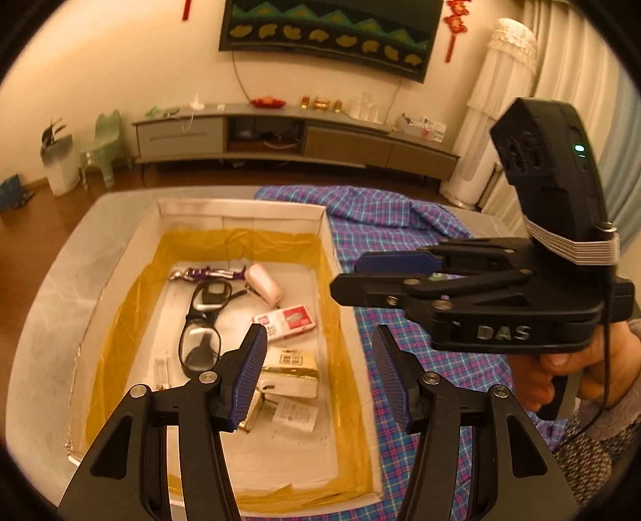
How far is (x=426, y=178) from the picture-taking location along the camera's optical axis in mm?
1789

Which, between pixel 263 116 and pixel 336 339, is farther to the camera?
pixel 263 116

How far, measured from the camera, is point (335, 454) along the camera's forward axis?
0.200 meters

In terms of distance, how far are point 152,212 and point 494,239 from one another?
0.347 meters

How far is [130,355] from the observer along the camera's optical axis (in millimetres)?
192

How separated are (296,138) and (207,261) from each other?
143.7cm

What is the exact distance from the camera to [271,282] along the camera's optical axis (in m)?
0.309

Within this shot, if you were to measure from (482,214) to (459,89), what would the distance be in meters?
1.556

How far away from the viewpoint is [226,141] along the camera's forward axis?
4.219 feet

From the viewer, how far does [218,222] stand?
29.1cm

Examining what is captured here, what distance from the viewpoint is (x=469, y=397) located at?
65mm

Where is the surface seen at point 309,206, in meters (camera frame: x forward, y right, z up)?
(0.293, -0.009, 0.071)

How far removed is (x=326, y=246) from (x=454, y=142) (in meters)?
2.134

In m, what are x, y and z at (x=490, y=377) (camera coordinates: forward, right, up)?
(0.284, 0.267, -0.172)

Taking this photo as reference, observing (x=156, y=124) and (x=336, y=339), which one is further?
(x=156, y=124)

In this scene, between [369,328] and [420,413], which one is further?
[369,328]

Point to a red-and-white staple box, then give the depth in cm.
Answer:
(287, 321), 29.5 cm

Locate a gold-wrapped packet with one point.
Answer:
(293,371)

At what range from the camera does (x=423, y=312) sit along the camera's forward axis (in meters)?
0.089

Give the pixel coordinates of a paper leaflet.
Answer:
(297, 413)
